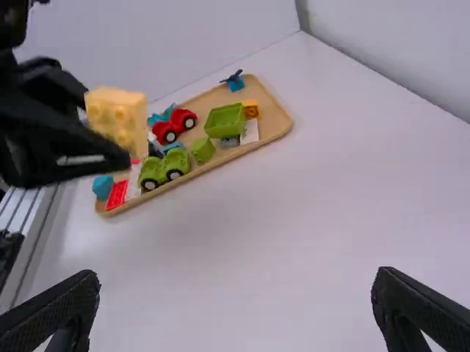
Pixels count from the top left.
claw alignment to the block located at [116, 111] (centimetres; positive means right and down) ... [-7.2, -3.4]
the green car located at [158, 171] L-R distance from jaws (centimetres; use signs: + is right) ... -13.3
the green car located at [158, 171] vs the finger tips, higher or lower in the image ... higher
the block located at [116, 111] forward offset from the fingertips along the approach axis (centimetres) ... 10.1
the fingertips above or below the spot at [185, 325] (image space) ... above
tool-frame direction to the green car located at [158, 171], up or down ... down
